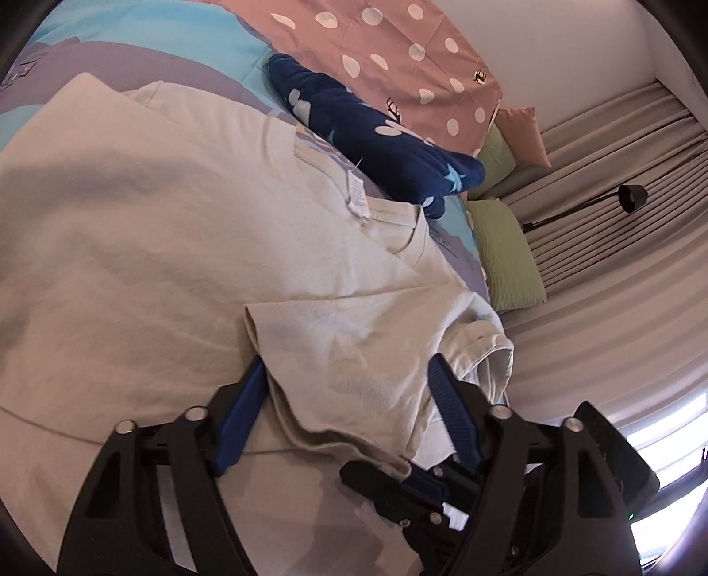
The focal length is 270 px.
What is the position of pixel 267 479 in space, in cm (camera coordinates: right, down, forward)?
(-3.6, 8.2, 9.3)

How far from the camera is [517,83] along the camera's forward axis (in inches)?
33.39

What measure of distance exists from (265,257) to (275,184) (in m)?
0.057

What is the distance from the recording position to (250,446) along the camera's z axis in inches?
3.74

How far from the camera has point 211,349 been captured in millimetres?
100

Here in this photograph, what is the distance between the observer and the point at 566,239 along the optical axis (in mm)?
992

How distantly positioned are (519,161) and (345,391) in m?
1.514

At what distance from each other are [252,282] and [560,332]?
1.341 m

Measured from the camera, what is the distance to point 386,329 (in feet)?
0.608

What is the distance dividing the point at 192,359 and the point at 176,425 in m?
0.033

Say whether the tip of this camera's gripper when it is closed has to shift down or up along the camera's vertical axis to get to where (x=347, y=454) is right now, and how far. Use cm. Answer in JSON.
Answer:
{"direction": "down", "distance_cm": 4.7}

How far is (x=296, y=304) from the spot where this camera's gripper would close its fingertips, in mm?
40

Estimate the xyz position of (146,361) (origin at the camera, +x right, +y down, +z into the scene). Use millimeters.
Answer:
(-76, 27, 77)

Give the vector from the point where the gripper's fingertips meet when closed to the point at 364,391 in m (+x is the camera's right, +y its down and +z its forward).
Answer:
(0.008, 0.023, 0.016)

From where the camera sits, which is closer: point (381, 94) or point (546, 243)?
point (381, 94)

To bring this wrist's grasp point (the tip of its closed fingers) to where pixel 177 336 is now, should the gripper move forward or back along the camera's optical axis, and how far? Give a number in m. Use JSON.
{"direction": "back", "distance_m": 0.040}

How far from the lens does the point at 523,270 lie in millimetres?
967

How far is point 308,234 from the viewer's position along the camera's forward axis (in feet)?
0.556

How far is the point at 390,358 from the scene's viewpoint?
0.168m

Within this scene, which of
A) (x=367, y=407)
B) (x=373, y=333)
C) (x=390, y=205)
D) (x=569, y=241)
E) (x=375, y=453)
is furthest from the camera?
(x=569, y=241)

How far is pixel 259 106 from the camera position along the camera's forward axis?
22.3 centimetres

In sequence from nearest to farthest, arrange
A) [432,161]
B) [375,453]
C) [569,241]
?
[375,453] → [432,161] → [569,241]

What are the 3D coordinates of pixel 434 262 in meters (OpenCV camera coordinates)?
(0.091, -0.029, 0.287)

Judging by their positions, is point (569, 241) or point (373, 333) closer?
point (373, 333)

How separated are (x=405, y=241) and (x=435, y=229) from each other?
0.184 m

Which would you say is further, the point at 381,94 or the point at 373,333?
the point at 381,94
